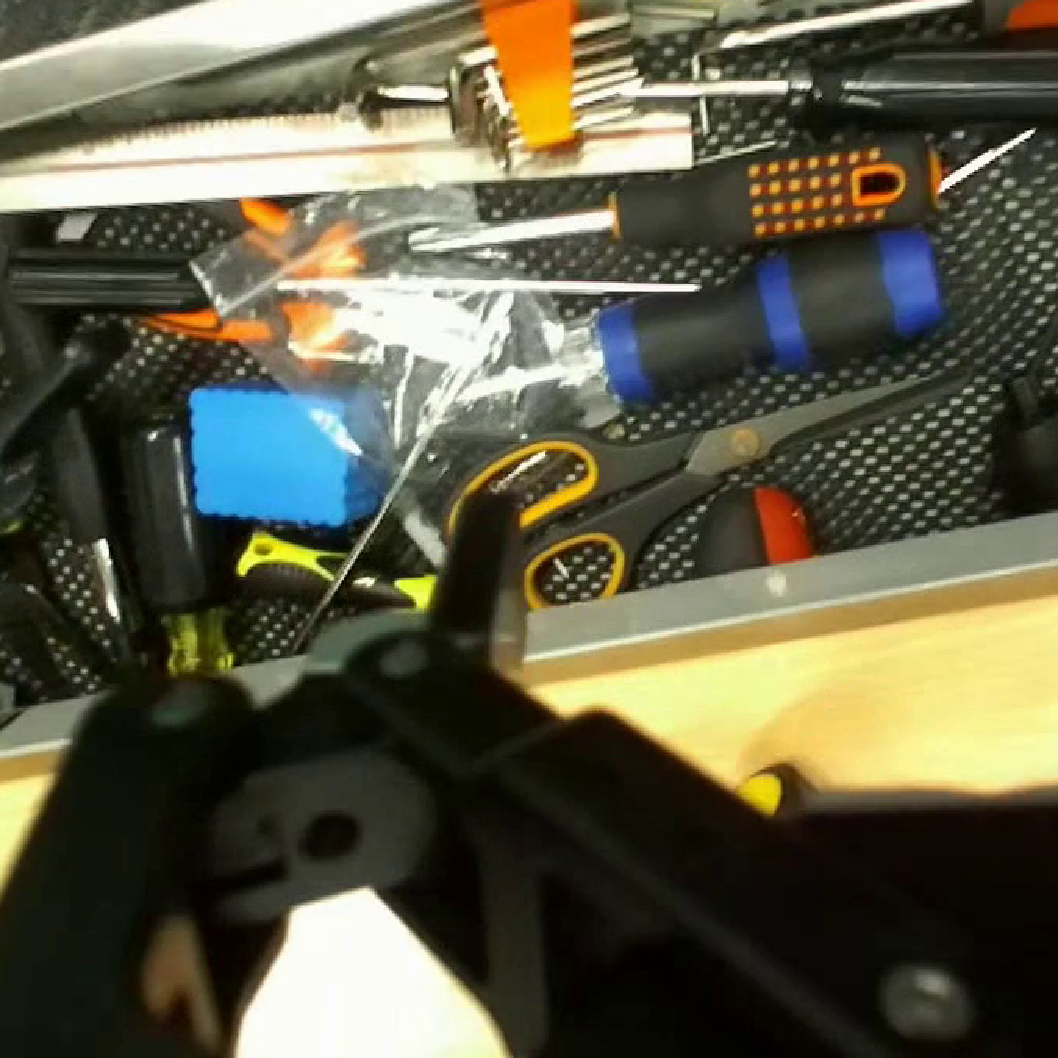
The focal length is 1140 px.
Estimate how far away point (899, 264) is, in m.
0.359
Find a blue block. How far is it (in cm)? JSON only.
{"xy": [283, 452], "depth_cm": 39.1}
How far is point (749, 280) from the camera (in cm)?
37.0
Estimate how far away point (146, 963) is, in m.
0.078
